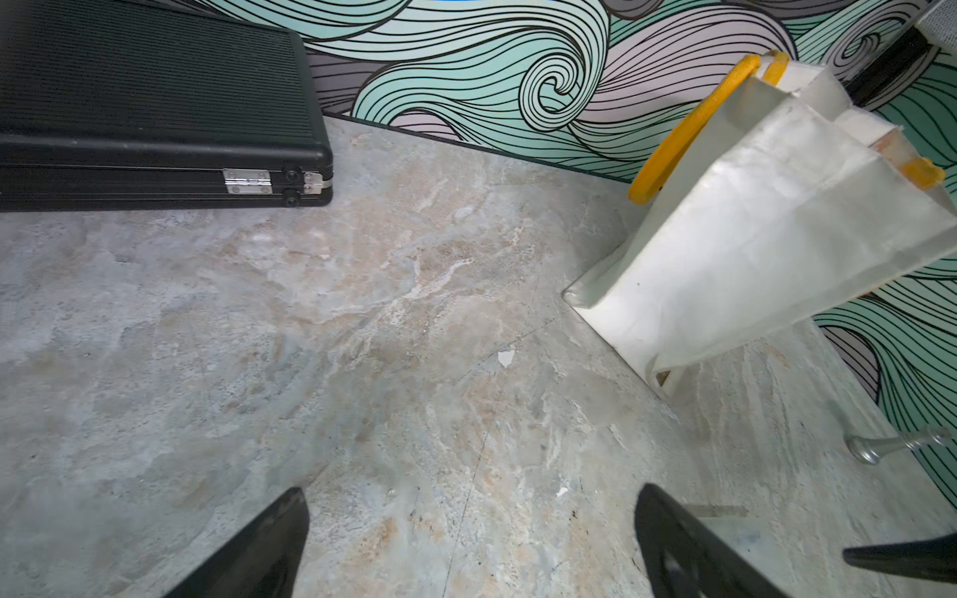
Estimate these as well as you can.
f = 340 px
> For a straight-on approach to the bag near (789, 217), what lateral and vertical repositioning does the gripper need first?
9.2 in to the right / 1.2 in up
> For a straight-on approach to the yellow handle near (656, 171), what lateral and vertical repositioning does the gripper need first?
7.0 in to the right / 2.0 in up
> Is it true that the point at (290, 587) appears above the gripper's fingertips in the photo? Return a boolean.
false
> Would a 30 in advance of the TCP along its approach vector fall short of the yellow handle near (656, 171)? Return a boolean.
false
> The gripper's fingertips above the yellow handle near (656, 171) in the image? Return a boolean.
false
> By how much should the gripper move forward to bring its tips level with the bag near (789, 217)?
roughly 7.3 in
